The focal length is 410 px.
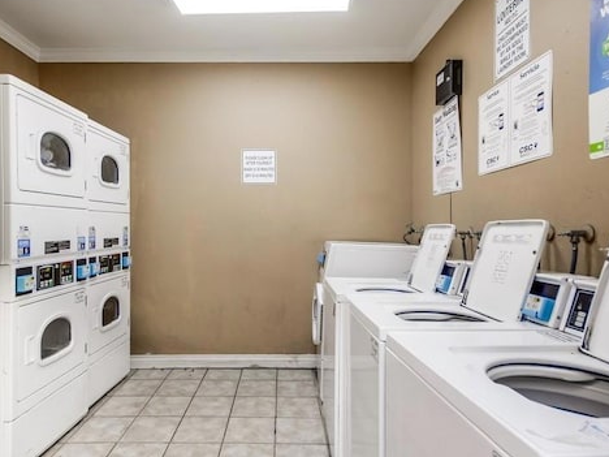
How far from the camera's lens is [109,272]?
2.85 meters

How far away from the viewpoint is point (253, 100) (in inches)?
137

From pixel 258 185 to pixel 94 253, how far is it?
1.45m

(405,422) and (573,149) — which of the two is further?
(573,149)

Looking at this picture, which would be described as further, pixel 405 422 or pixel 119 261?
pixel 119 261

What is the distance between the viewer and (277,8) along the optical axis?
2694 millimetres

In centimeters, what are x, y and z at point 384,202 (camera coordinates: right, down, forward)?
(68, -23, 359)

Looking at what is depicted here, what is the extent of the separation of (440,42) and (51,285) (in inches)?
116

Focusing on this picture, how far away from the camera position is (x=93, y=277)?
260 cm

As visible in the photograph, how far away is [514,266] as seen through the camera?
5.51 feet

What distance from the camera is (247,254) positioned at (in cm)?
354

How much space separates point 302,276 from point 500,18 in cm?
229

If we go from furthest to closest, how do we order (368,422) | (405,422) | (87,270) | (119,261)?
(119,261) → (87,270) → (368,422) → (405,422)

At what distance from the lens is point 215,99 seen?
11.4ft

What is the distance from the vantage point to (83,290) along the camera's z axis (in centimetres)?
247

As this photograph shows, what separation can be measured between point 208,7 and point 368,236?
2163 millimetres

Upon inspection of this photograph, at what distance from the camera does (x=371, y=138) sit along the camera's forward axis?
3579mm

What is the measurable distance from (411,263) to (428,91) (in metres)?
1.33

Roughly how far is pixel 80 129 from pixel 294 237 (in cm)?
187

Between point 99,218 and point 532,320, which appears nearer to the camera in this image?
point 532,320

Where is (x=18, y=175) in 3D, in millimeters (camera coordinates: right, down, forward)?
(-1384, -259, 1858)

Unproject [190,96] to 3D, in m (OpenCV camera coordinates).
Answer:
(-1.00, -1.15, 3.45)

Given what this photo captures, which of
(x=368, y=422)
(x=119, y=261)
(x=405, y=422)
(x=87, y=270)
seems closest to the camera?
(x=405, y=422)
